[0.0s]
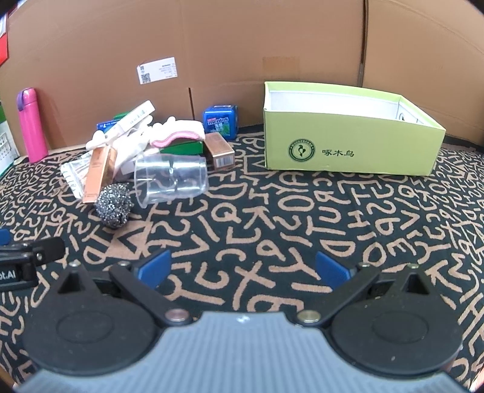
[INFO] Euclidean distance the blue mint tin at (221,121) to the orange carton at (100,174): 0.212 m.
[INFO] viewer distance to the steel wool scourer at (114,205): 0.208 m.
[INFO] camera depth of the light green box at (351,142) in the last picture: 0.260 m.
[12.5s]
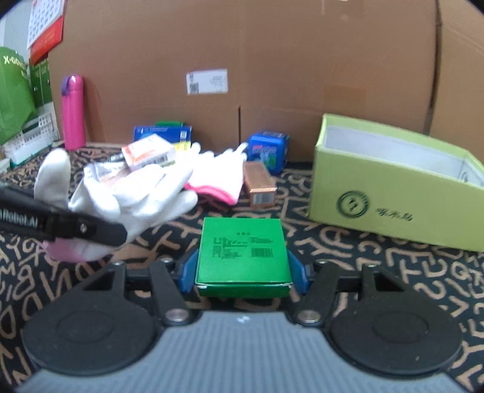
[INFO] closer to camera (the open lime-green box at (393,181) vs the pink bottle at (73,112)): The open lime-green box.
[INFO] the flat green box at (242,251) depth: 0.128 m.
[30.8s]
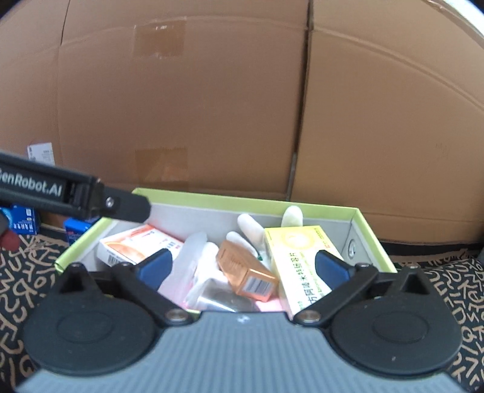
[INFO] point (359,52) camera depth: 0.180 m.
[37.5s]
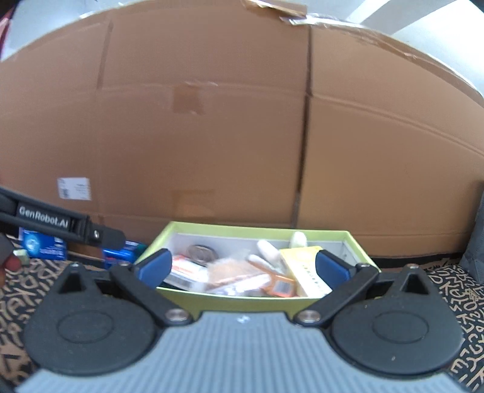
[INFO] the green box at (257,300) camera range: 0.178 m.
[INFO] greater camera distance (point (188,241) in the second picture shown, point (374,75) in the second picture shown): Point (374,75) in the second picture shown.
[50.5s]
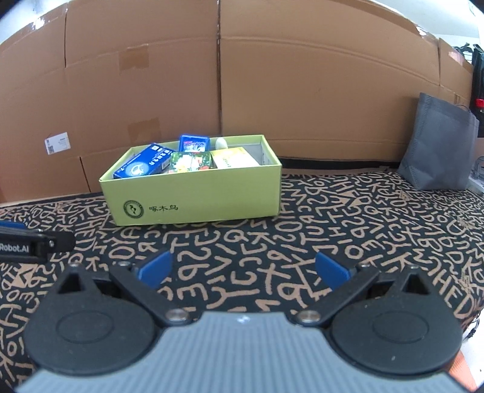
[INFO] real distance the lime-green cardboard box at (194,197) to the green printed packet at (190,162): 0.056 m.
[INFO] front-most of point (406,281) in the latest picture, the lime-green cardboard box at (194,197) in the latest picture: Point (406,281) in the latest picture.
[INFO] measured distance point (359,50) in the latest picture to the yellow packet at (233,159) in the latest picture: 0.389 m.
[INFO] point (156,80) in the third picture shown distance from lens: 0.209 m.
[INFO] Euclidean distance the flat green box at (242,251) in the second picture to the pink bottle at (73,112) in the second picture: 0.573 m.
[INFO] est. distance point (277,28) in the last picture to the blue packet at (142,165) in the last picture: 0.367 m.
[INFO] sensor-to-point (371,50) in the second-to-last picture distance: 0.271 m.
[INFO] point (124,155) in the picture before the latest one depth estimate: 0.319 m.
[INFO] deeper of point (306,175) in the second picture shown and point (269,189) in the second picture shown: Point (306,175) in the second picture shown.
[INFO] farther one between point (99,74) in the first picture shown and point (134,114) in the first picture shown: Point (99,74) in the first picture shown.
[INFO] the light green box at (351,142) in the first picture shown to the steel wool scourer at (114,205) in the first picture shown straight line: 0.290 m.
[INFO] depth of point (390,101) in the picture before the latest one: 0.291 m.
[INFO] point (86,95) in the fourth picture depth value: 0.289 m.
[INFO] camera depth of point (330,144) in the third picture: 0.226 m.
